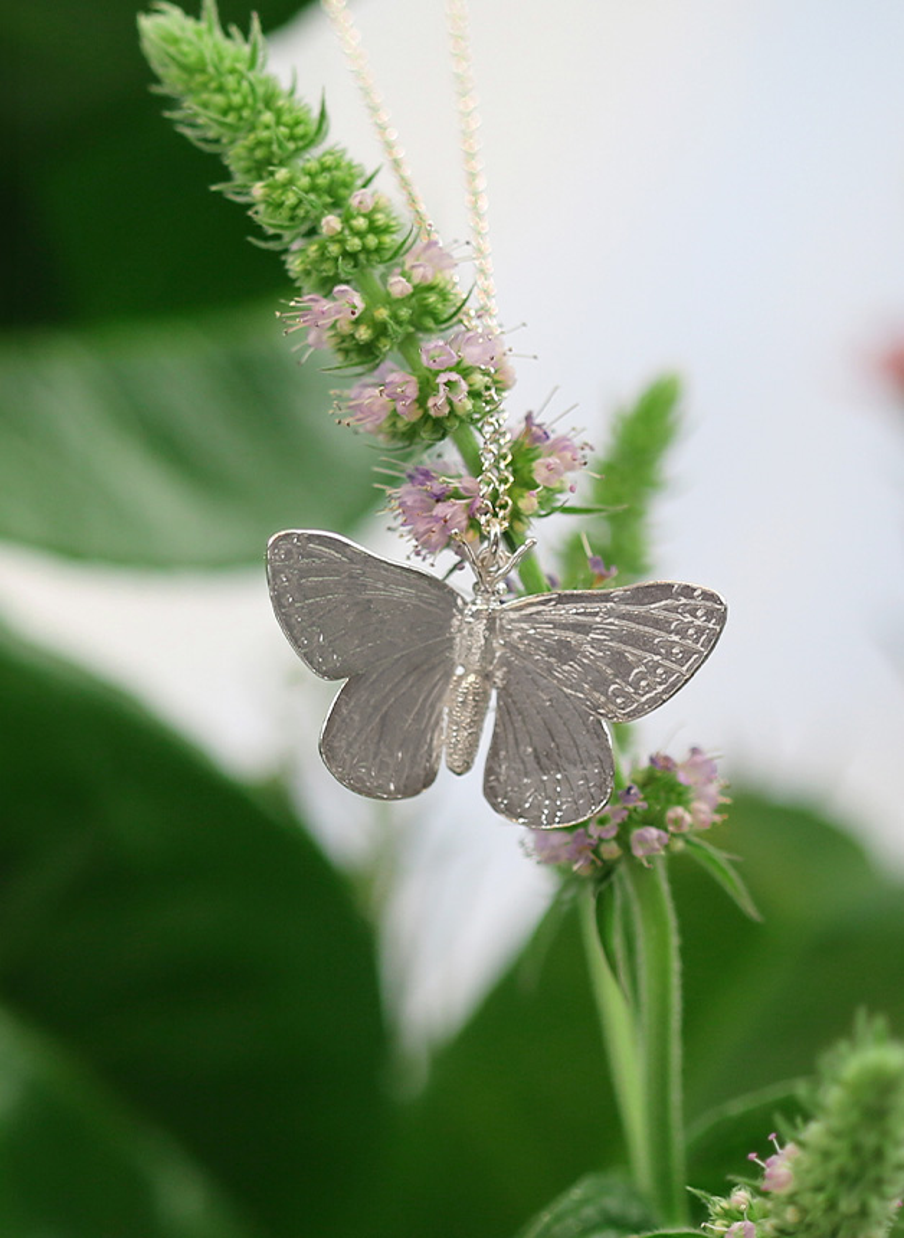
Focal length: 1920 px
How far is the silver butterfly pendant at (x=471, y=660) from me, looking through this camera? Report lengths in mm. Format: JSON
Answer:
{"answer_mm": 127}
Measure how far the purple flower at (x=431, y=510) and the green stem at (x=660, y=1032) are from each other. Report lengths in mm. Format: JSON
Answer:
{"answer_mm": 38}
